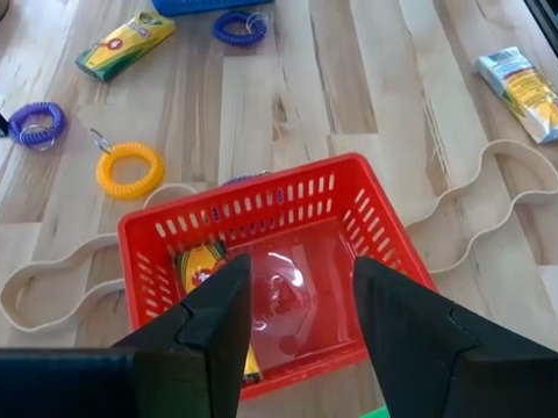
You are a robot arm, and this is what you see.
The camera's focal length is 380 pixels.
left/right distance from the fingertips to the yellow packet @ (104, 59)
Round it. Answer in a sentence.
The side offset from the fingertips to the yellow packet @ (104, 59) works out to 16cm left.
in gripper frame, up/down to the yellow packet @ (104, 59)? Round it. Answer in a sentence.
To line the gripper up with the yellow packet @ (104, 59) in its own frame, it must move 7cm up.
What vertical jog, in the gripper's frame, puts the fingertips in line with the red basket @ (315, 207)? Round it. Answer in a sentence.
The TCP, moving up or down in the gripper frame to center on the red basket @ (315, 207), needs to go 3cm down.
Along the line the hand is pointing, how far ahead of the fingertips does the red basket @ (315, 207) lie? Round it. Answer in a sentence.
Only counting the approach direction, the red basket is forward of the fingertip plane by 15cm.
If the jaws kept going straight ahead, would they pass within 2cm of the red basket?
Nope.
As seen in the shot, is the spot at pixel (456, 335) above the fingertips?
Nope.
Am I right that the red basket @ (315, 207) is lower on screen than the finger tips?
Nope.
